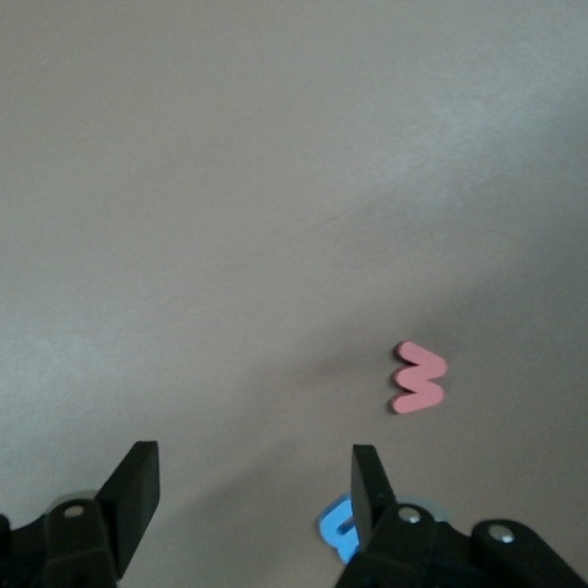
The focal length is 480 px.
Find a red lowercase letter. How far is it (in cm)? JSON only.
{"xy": [419, 376], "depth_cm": 23.7}
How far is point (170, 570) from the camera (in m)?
0.249
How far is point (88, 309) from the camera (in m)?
0.244
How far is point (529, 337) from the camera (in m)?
0.244
